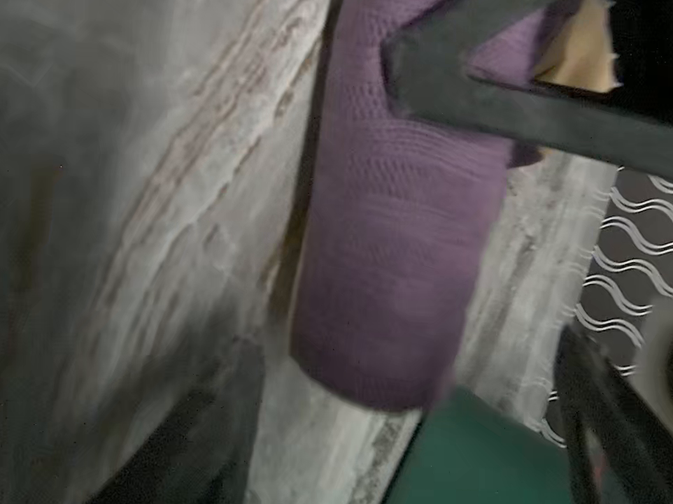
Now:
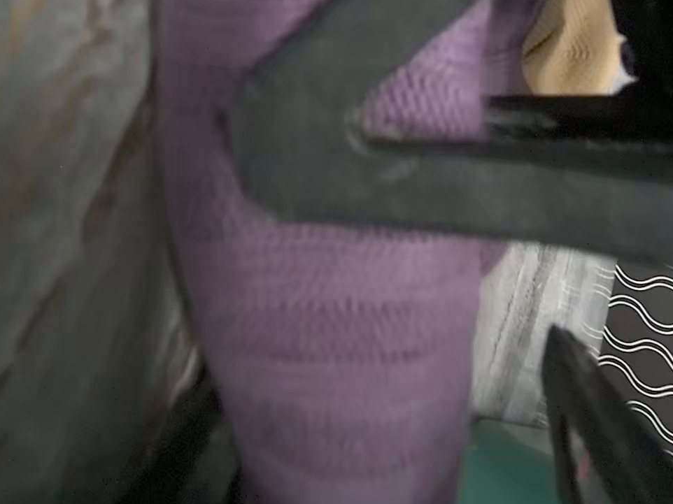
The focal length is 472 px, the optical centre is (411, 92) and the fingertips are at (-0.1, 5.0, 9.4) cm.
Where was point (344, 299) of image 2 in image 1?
[438, 169]
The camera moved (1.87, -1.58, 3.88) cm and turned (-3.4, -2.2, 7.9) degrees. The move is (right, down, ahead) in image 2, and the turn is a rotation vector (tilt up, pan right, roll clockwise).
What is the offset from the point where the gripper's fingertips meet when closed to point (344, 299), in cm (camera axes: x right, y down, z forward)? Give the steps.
Same point in image 1: (438, 169)
Lens distortion: small
Corrected for the turn = (438, 169) rotated by (3.4, 2.2, -7.9) degrees = (464, 135)
Disparity in y = 135 − 299 = -164 px
Pixels from centre = 135 − 92 = 43 px
Depth = (focal length × move down − pixels from centre × move ahead) ÷ disparity = (472 × (-1.58) − 43 × 3.88) ÷ (-164) = (-745.76 − 166.84) ÷ (-164) = -912.6 ÷ (-164) = 5.6 cm
Right of the camera = (x − centre x) × depth ÷ focal length = (344 − 411) × 5.6 ÷ 472 = -0.8 cm
Down from the camera = (y − centre y) × depth ÷ focal length = (299 − 92) × 5.6 ÷ 472 = 2.5 cm
Offset = (right, down, depth) − fingertips = (-0.8, 2.5, 5.6) − (-0.1, 5.0, 9.4) = (-0.7, -2.5, -3.8) cm
Between the fingers? no
